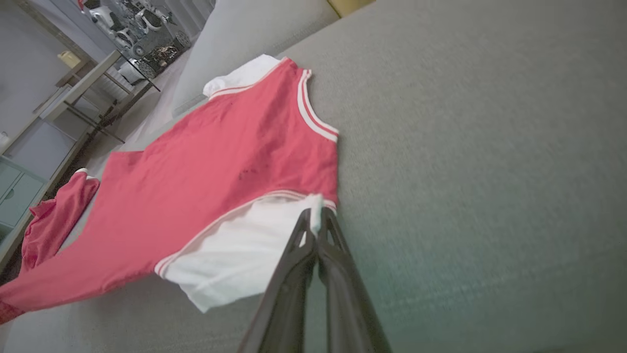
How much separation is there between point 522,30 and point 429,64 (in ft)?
0.288

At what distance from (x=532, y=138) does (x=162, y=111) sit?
233.1 cm

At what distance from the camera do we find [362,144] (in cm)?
23.2

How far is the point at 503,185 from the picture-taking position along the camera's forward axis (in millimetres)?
168

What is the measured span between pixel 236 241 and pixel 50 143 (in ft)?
9.266

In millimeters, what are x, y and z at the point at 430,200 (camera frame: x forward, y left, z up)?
(185, -90, -3)

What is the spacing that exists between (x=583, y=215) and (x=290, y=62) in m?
0.346

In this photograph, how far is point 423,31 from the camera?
0.278m

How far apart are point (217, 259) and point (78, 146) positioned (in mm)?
2929

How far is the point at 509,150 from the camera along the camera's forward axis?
6.92 inches

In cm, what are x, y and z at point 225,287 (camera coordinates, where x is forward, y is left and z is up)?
(14.5, 5.3, -5.5)

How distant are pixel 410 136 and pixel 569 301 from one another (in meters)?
0.154

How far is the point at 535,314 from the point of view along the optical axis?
13.8cm

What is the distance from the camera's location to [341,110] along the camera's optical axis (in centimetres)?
26.6

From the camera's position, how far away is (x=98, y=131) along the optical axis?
8.348ft

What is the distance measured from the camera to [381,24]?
1.087 feet

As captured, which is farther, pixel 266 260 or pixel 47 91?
pixel 47 91

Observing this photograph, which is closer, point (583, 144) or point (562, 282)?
point (562, 282)

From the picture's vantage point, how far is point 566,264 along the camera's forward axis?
5.41 inches

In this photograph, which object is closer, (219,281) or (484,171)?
(219,281)

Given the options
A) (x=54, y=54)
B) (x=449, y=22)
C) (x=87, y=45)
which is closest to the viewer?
(x=449, y=22)

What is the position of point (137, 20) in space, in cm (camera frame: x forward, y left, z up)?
(268.0, 203.9, 203.5)

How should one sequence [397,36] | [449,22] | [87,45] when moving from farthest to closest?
1. [87,45]
2. [397,36]
3. [449,22]
